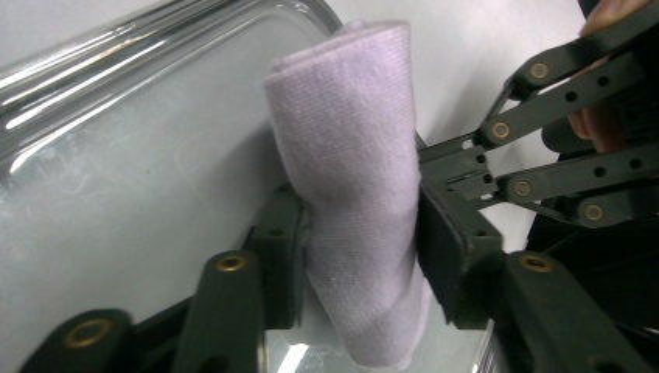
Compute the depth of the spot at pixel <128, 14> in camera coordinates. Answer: 9.6 cm
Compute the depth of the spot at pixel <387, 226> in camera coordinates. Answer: 8.3 cm
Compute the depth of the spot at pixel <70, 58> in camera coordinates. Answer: 8.5 cm
